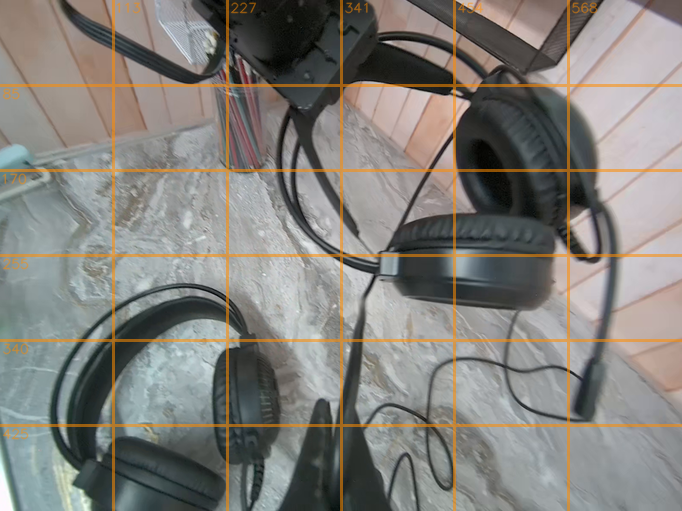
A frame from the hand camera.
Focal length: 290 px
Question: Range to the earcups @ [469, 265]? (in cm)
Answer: 15.5 centimetres

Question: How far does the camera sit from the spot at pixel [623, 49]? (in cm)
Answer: 38.8 centimetres

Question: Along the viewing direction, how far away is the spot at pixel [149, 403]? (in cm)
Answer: 30.5 centimetres

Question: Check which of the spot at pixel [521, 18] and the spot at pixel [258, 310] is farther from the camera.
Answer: the spot at pixel [521, 18]

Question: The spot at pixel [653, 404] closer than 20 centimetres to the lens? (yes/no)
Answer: no

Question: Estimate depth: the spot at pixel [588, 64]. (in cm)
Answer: 41.7 centimetres

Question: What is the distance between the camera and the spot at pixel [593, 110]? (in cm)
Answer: 43.1 centimetres

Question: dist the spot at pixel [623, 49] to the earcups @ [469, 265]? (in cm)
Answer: 46.4 centimetres

